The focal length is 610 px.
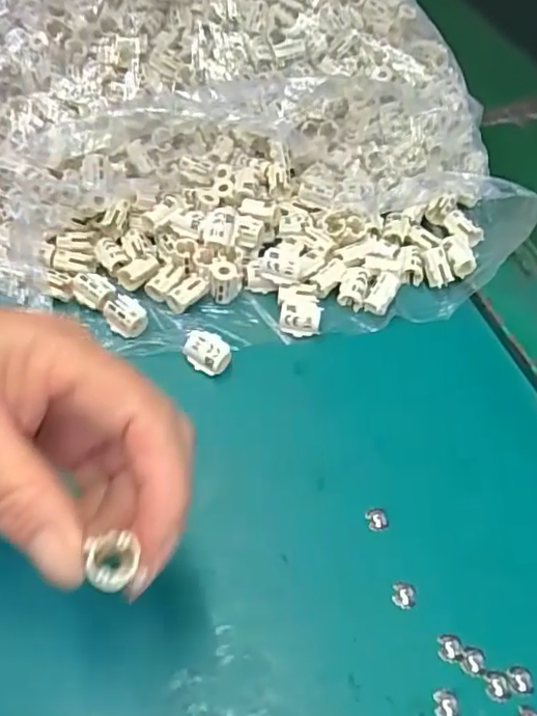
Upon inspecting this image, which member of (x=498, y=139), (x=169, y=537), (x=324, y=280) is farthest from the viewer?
(x=498, y=139)

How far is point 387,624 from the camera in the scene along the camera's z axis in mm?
258

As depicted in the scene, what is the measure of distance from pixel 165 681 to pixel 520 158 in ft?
1.41

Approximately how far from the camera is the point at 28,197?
34.6 centimetres

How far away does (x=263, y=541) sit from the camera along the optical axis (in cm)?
27.0

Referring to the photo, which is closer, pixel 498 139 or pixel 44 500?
pixel 44 500

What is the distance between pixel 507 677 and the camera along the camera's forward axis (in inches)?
9.79

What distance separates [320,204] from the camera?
375 millimetres

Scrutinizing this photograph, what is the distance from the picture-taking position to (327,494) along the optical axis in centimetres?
28.6

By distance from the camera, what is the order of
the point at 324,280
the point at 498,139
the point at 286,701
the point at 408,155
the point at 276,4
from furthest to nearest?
1. the point at 498,139
2. the point at 276,4
3. the point at 408,155
4. the point at 324,280
5. the point at 286,701

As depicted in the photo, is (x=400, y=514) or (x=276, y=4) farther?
(x=276, y=4)

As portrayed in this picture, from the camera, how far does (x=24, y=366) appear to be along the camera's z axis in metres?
0.18

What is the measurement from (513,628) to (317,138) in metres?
0.29

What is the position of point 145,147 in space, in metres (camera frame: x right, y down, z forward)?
(-0.075, -0.129, 0.363)

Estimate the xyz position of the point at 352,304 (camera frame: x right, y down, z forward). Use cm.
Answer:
(4.8, -3.1, 34.9)

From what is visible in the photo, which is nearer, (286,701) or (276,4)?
(286,701)

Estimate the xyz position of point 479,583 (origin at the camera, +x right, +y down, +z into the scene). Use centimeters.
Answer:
(8.9, 9.5, 27.0)

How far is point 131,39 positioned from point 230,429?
271 millimetres

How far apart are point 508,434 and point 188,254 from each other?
193mm

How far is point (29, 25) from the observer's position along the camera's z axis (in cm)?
39.8

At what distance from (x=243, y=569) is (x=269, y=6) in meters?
0.37

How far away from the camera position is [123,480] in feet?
0.68

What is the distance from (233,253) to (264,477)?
127 millimetres
